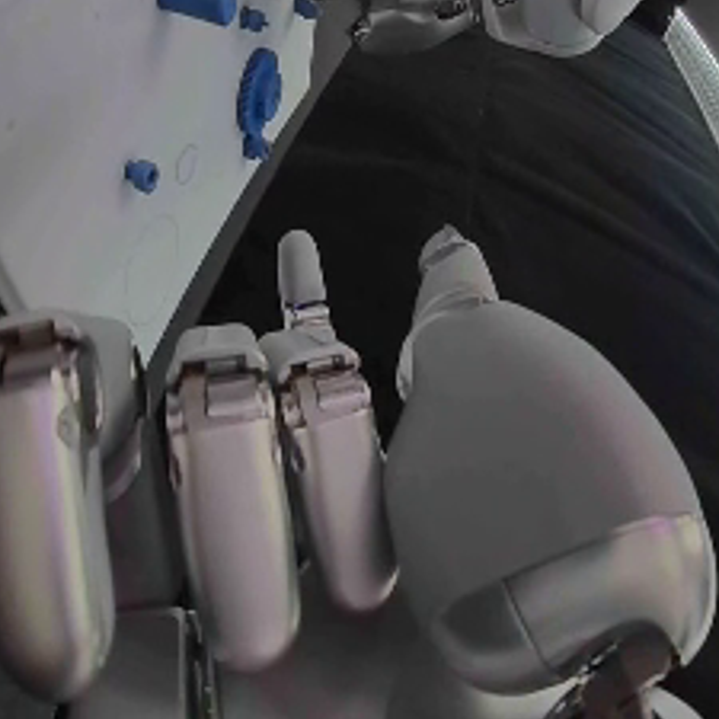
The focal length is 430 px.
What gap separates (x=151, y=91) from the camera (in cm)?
18.9

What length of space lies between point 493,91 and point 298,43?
1.051 metres

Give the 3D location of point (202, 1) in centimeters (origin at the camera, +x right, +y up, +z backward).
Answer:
(-7.4, 12.3, -15.9)

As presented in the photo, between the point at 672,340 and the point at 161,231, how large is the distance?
117.6 cm

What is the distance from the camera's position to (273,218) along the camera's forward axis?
33.23 inches

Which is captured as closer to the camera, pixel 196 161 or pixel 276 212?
pixel 196 161

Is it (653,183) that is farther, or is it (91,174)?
(653,183)

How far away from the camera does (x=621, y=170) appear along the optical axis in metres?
1.201

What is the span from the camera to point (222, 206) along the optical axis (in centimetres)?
33.9

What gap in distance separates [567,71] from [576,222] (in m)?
0.730

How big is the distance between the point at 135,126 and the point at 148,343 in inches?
5.04

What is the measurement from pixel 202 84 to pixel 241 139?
0.315 feet

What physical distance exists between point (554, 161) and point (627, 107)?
711mm

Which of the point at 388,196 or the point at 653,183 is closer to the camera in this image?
the point at 388,196

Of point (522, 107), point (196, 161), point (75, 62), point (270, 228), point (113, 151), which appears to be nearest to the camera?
point (75, 62)

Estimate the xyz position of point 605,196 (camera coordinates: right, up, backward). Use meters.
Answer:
(0.738, 0.383, -1.122)

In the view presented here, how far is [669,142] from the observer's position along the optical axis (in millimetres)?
1403

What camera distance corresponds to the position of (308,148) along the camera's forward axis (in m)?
0.937

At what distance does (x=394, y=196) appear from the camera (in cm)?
93.4

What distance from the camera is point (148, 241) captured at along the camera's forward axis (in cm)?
24.0

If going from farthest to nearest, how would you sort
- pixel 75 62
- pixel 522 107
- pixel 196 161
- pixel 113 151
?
pixel 522 107 → pixel 196 161 → pixel 113 151 → pixel 75 62

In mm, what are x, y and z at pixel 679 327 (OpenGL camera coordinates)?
(868, 46, -975)

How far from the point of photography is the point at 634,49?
69.82 inches
